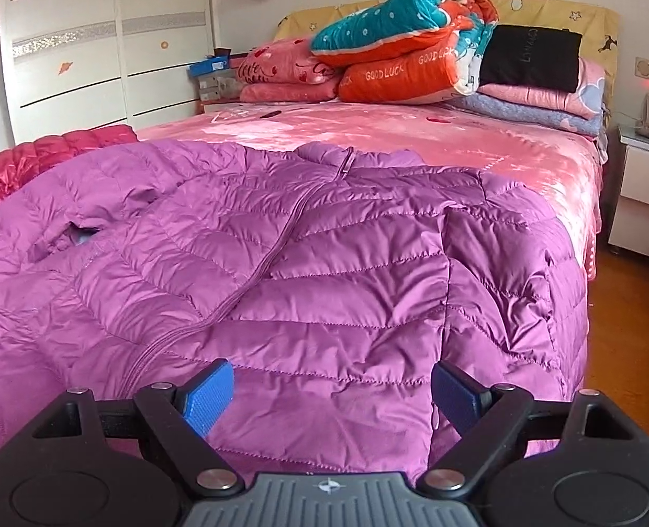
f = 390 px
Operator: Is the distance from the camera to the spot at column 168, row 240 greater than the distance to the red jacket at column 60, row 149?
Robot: no
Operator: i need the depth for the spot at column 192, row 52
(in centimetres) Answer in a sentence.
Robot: By my estimate, the spot at column 192, row 52 is 233.4 cm from the camera.
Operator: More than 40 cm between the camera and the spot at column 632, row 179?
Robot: yes
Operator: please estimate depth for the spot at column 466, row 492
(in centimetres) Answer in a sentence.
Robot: The depth of the spot at column 466, row 492 is 5.2 cm.
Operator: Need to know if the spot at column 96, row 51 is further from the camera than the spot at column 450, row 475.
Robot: yes
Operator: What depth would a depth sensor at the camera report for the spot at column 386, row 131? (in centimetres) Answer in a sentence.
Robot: The spot at column 386, row 131 is at a depth of 97.4 cm.
